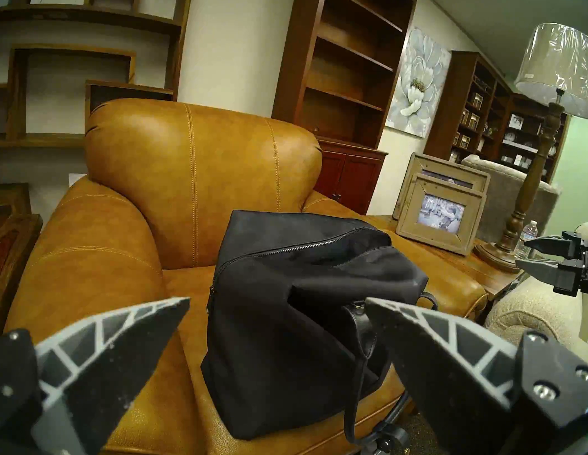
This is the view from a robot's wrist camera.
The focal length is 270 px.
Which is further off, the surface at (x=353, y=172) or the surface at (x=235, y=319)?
the surface at (x=353, y=172)
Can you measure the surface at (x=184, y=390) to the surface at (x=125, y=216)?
46.3 centimetres
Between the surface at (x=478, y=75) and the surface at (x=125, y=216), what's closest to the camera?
the surface at (x=125, y=216)
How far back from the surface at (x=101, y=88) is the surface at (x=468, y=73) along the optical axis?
145.5 centimetres
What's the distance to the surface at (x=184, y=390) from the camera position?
30.9 centimetres
